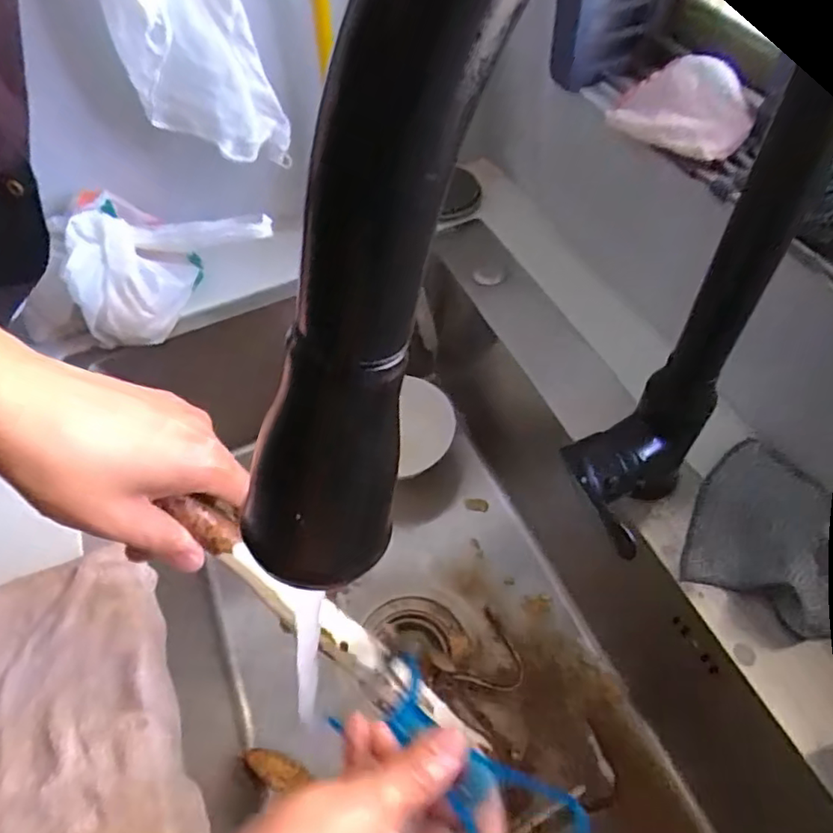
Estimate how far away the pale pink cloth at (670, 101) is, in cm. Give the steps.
Endpoints: (605, 112), (751, 112)
Real size ≈ 8.8 cm
Size in the image = 751 − 605 = 146 px
Focal length ≈ 590 px
Depth = focal length × real size / size in the image = 590 × 8.8 / 146 = 35.6 cm
